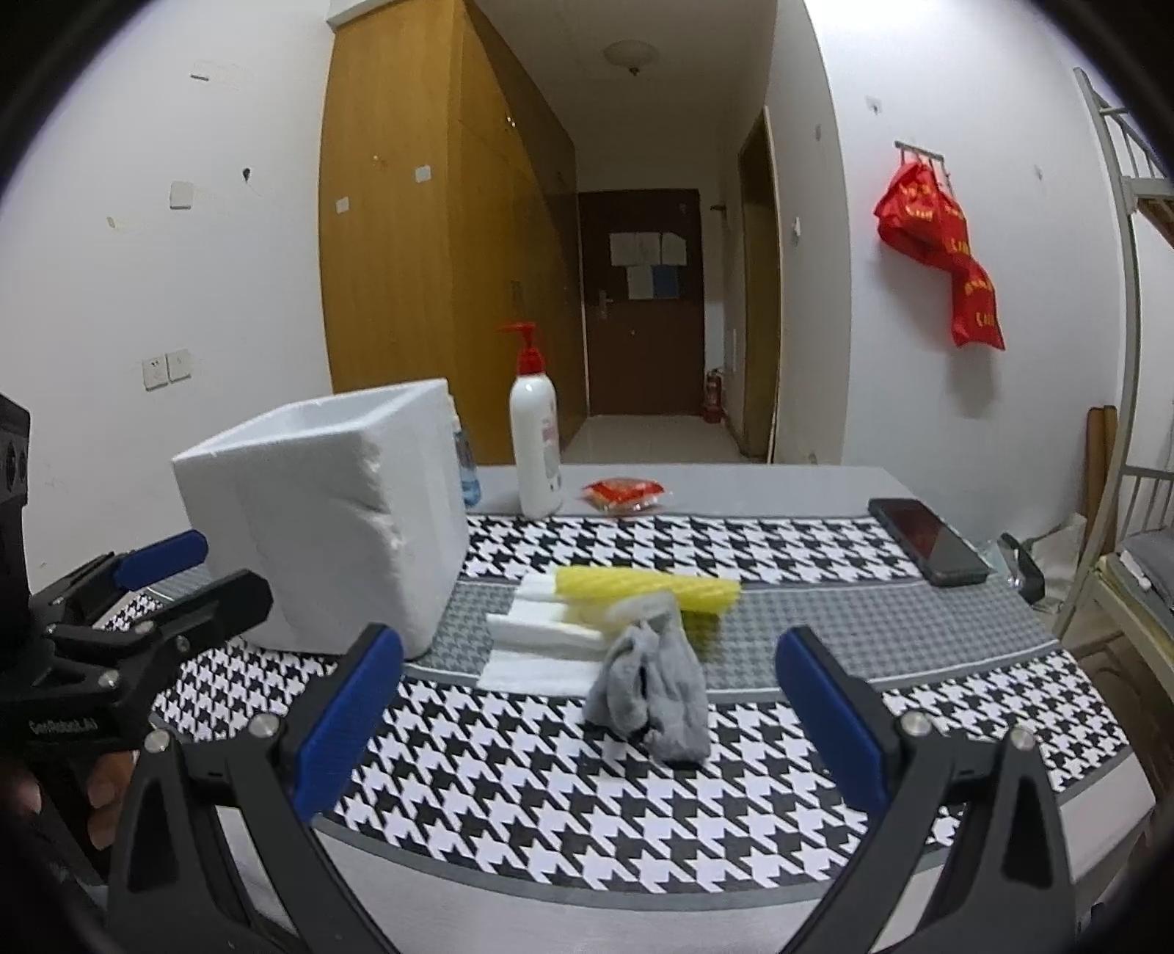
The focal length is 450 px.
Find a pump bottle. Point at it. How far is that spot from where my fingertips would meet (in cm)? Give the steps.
Where the fingertips would meet: at (591, 623), depth ≈ 12.9 cm
Pump bottle: at (535, 439), depth ≈ 43.7 cm
Forward = object depth - fingertip depth = 43.7 - 12.9 = 30.8 cm
Right of the fingertips ≈ -5.3 cm
Down from the fingertips ≈ -9.5 cm
Total distance = √(forward² + right² + down²) = √(30.8² + (-5.3)² + (-9.5)²) = 32.7 cm
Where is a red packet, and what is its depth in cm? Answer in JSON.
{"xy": [624, 494], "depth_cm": 46.0}
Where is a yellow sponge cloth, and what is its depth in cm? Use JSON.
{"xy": [644, 584], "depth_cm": 26.0}
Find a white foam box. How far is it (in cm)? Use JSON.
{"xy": [330, 521], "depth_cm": 23.1}
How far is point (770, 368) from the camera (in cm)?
256.4
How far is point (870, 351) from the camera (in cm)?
111.7
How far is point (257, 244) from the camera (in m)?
1.01
